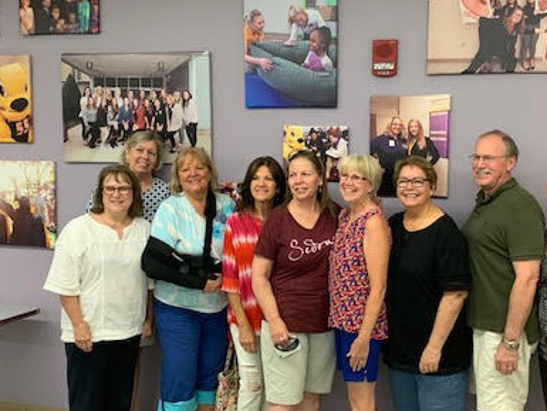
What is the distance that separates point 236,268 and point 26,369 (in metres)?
1.68

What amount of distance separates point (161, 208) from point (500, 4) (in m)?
1.77

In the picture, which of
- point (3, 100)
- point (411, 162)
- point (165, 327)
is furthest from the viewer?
point (3, 100)

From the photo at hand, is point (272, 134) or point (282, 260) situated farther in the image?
point (272, 134)

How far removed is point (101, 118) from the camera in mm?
3567

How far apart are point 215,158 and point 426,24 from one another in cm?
122

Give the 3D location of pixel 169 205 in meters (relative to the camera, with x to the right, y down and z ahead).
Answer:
(-0.46, 0.00, 3.07)

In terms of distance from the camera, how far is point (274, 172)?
2.95 m

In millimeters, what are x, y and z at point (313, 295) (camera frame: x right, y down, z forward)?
(167, 371, 2751)

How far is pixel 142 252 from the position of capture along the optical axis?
3098 mm

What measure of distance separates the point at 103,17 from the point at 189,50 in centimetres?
52

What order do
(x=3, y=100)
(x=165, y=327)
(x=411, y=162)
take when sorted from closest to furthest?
(x=411, y=162) < (x=165, y=327) < (x=3, y=100)

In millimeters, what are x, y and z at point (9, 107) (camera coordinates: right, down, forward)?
(-1411, -527, 3759)

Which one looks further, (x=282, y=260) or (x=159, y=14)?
(x=159, y=14)

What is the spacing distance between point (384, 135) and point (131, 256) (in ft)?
4.20

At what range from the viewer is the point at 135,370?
3330 millimetres

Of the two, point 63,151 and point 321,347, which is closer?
point 321,347

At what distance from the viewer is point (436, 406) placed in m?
2.64

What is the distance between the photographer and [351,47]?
3.12m

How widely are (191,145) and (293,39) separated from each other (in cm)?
74

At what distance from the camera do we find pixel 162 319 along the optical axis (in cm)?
316

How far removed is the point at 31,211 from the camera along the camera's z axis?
12.3 ft

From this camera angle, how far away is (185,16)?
3388mm
